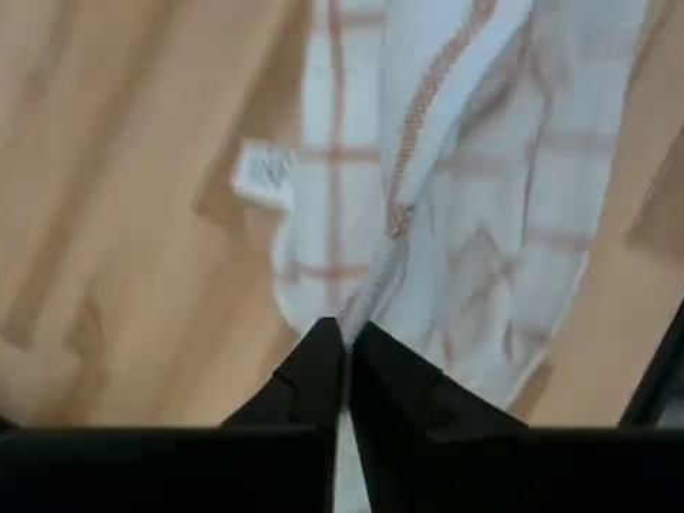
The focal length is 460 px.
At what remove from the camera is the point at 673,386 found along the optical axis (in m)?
0.319

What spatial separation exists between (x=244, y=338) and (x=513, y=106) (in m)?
0.234

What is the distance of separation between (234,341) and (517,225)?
0.204m

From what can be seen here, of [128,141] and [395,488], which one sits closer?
[395,488]

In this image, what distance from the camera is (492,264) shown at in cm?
30.3

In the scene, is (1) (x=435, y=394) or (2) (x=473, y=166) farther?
(2) (x=473, y=166)

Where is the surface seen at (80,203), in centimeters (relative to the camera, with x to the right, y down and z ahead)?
(-18.9, -3.9, 31.8)

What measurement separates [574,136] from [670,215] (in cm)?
8.3

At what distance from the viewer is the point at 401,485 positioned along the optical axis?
68 millimetres

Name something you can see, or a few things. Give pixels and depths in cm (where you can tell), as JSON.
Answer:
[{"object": "towel", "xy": [371, 302]}, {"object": "small white label", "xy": [262, 170], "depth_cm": 31.6}]

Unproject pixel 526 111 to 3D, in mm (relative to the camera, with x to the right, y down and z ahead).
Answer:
(116, -92, 303)

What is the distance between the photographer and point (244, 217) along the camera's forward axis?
0.318 m

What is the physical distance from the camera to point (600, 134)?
312mm

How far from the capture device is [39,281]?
0.319 meters

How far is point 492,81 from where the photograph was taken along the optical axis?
0.975 feet

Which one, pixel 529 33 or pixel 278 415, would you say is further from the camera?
pixel 529 33

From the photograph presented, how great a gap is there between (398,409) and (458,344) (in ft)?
0.798

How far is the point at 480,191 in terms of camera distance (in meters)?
0.300
